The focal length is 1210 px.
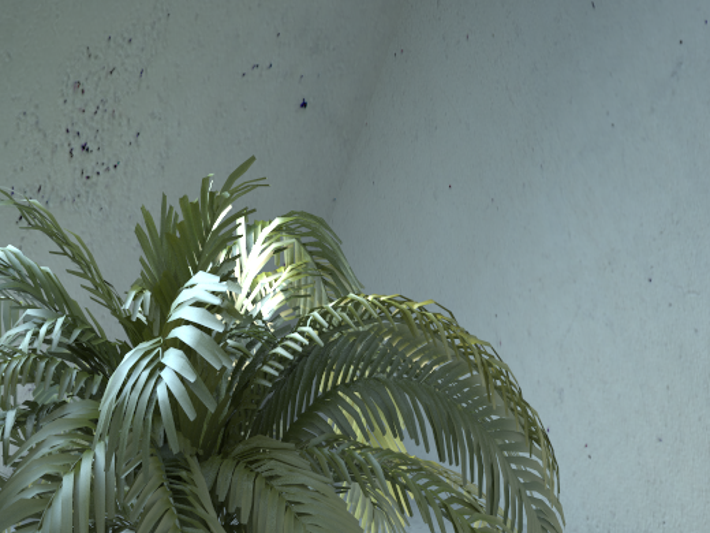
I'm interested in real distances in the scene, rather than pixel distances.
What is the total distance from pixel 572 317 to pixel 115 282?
1033 mm

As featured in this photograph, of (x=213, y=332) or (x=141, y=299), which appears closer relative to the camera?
(x=141, y=299)

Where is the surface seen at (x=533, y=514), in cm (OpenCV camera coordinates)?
(24, 34, 164)

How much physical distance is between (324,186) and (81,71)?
79cm

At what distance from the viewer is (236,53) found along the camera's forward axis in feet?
8.18

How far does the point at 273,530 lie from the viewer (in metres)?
1.34

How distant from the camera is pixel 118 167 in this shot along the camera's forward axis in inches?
99.2

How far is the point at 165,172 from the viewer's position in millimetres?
2606

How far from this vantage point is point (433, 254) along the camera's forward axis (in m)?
2.73

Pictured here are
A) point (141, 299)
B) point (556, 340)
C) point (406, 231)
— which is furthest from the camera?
point (406, 231)

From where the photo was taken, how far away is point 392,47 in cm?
273

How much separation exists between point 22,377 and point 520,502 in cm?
67

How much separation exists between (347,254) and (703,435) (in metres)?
1.09

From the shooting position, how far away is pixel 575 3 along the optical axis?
7.45ft

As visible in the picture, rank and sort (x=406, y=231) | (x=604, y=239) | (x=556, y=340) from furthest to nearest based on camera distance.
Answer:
1. (x=406, y=231)
2. (x=556, y=340)
3. (x=604, y=239)

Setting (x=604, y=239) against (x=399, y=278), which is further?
(x=399, y=278)

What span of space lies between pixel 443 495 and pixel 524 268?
65cm

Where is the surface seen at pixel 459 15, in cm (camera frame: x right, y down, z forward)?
(22, -53, 253)

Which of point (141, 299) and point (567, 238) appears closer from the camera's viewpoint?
point (141, 299)

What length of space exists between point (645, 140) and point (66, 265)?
125cm

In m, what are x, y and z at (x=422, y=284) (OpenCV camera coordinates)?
(0.16, 0.04, 2.78)

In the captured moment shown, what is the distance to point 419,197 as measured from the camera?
2734 millimetres

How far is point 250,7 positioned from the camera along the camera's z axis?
7.98ft
